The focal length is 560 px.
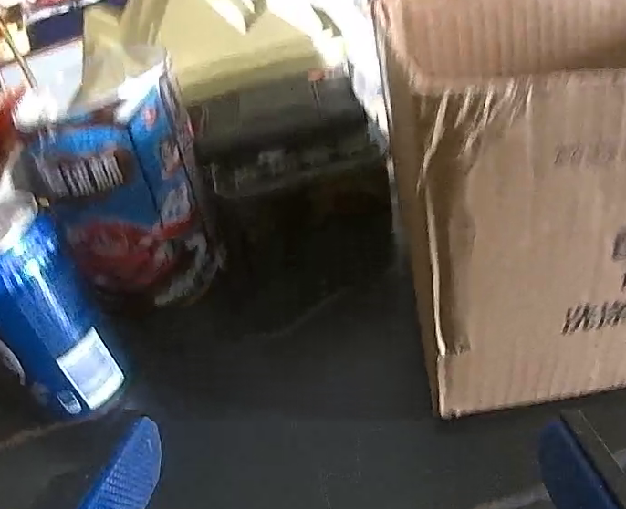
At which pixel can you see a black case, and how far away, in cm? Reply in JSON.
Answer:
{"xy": [293, 159], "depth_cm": 31.6}

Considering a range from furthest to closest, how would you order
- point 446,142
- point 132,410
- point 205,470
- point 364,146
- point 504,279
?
point 364,146
point 132,410
point 205,470
point 504,279
point 446,142

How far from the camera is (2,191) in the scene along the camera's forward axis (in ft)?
0.907

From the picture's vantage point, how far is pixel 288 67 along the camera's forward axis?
36.8 cm

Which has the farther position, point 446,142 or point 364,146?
point 364,146

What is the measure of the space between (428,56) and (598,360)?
0.175m

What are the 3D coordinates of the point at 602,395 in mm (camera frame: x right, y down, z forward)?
(133, 65, 228)

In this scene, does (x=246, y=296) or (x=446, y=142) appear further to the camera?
(x=246, y=296)

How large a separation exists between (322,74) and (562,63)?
0.157m

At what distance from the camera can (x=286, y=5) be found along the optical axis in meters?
0.368

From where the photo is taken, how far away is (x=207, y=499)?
0.231 m

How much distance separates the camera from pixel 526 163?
0.157 m

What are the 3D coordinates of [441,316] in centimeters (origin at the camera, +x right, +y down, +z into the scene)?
(4.6, 2.2, 19.7)

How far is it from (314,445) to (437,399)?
60 mm

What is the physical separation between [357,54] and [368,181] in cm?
13.4

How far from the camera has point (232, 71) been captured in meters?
0.366

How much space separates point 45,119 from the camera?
0.835 feet

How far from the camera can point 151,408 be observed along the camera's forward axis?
0.913 feet
